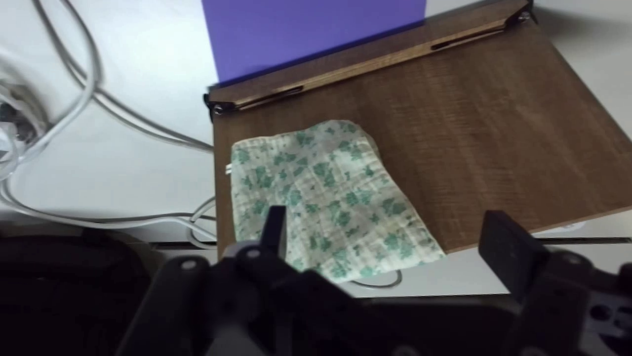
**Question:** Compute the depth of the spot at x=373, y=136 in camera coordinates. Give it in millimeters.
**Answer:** 388

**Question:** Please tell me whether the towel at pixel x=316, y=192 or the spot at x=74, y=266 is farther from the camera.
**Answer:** spot at x=74, y=266

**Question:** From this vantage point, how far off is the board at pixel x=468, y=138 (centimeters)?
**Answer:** 36.2

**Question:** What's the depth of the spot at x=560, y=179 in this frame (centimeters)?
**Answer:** 32.2

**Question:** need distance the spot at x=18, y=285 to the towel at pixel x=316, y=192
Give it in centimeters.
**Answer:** 48.7

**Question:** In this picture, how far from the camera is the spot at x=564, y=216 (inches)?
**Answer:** 12.1

